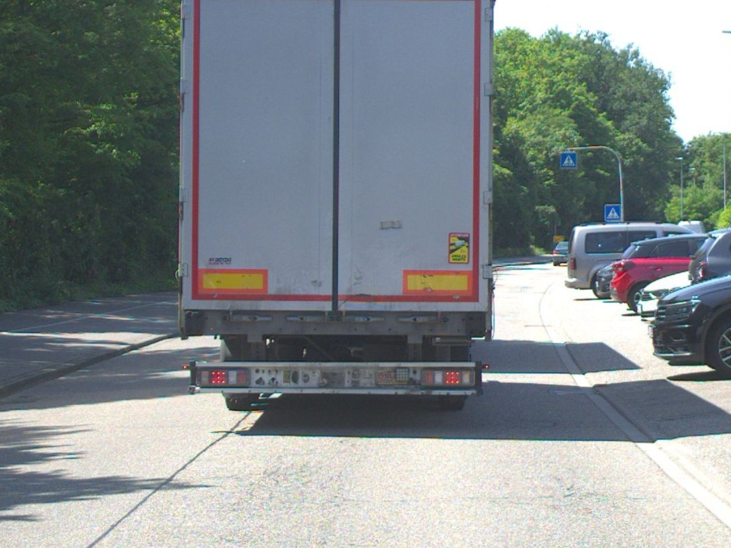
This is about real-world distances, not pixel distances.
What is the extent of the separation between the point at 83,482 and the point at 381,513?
279cm

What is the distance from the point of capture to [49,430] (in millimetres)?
19961

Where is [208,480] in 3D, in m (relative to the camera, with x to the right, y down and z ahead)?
(-1.03, 1.34, 14.83)

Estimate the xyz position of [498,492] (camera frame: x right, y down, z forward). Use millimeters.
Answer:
(825, 1351, 14129)

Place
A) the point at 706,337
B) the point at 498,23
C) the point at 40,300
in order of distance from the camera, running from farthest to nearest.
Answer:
the point at 40,300 > the point at 706,337 > the point at 498,23

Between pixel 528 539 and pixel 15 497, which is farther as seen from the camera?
pixel 15 497

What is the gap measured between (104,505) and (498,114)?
5.74 m

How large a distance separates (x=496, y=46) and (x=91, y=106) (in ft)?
119

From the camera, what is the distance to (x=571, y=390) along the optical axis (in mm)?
24528

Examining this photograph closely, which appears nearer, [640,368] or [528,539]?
[528,539]

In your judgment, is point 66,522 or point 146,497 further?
point 146,497

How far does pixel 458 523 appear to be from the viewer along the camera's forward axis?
498 inches

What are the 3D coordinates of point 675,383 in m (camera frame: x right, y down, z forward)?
(3.35, 1.18, 24.48)

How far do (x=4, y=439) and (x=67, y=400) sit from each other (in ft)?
15.3

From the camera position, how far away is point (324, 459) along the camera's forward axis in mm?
16285

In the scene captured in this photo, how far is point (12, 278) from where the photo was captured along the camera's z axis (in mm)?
46783

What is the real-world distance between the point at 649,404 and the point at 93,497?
29.2ft

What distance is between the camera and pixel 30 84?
163 ft

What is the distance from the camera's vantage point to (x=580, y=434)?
18.6 metres

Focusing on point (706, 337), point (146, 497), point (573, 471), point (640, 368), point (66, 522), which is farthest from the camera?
point (640, 368)

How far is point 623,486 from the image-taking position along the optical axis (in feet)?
48.1

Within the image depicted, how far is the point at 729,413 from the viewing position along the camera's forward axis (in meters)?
20.1

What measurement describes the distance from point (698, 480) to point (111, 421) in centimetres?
701
